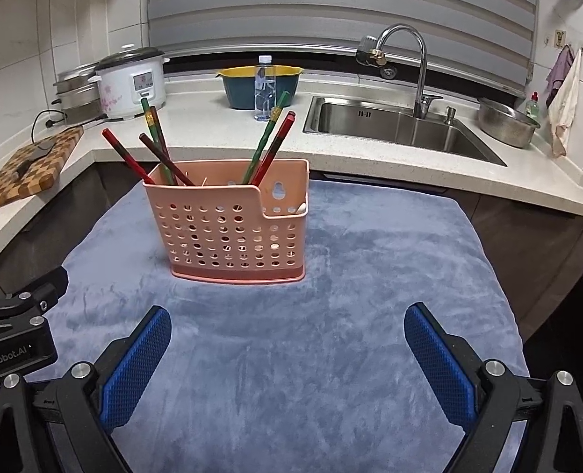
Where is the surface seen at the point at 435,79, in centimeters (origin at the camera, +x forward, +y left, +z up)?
(96.6, -59.9, 64.6)

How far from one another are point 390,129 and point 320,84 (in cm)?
31.5

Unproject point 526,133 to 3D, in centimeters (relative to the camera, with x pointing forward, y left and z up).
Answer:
(72.7, -83.6, 35.6)

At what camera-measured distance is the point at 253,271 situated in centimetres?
36.2

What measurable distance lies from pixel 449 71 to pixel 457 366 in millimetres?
1231

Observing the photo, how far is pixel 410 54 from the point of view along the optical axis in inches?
35.33

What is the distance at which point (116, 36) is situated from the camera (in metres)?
0.89

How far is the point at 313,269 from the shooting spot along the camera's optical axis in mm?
390

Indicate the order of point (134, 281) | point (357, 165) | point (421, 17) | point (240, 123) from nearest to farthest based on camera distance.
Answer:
point (134, 281)
point (357, 165)
point (240, 123)
point (421, 17)

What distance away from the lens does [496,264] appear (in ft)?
2.34

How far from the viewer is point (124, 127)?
741 mm

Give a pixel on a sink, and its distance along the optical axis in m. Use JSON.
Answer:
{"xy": [399, 127], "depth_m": 0.968}

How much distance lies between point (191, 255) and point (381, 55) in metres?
0.74

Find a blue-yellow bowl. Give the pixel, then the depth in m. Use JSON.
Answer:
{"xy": [240, 91], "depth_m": 0.772}

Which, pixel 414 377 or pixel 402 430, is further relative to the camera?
pixel 414 377

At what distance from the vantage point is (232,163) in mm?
332

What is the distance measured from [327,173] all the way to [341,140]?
4.19 inches

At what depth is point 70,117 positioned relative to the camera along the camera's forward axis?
818mm
